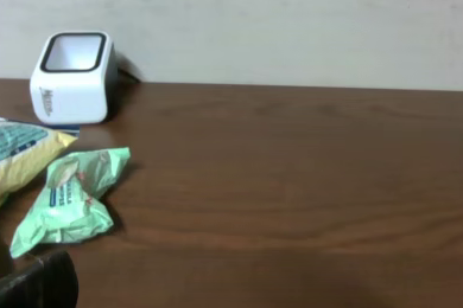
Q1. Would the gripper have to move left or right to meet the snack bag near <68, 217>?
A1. Left.

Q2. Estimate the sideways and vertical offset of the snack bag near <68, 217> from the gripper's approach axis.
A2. Left by 15.7 cm / down by 10.7 cm.

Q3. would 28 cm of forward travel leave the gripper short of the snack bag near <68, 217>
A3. No.

